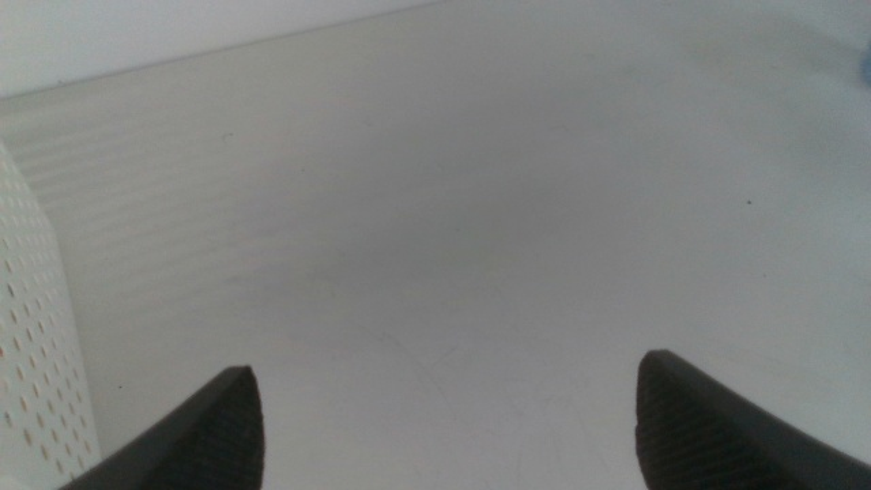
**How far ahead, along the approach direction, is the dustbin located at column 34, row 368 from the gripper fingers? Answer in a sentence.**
The axial distance from the jaws to the dustbin located at column 34, row 368 is 14.4 cm.

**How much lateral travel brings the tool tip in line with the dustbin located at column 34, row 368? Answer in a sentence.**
The side offset from the fingertips to the dustbin located at column 34, row 368 works out to 18.7 cm left.

